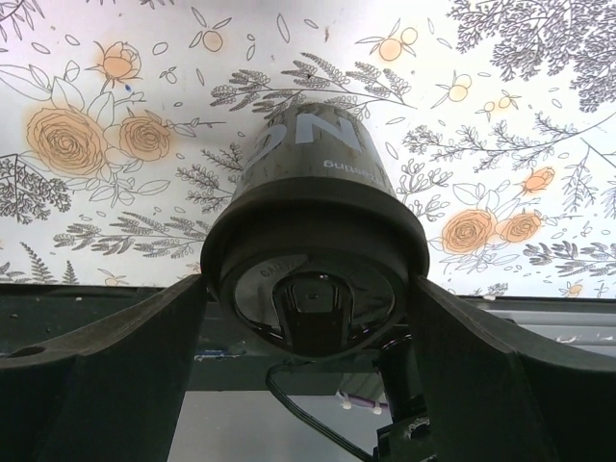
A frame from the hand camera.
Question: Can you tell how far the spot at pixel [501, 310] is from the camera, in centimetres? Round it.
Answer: 34 centimetres.

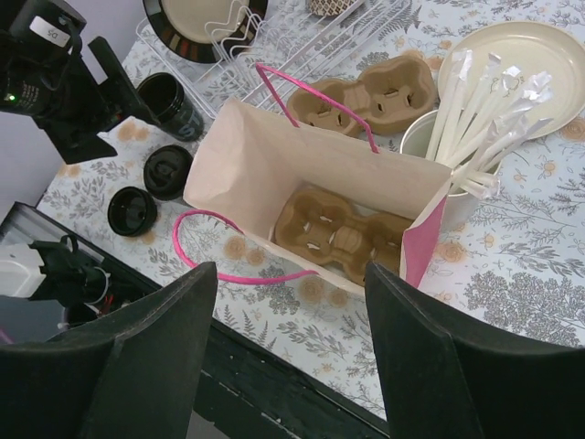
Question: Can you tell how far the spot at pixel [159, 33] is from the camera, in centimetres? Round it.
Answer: 60 centimetres.

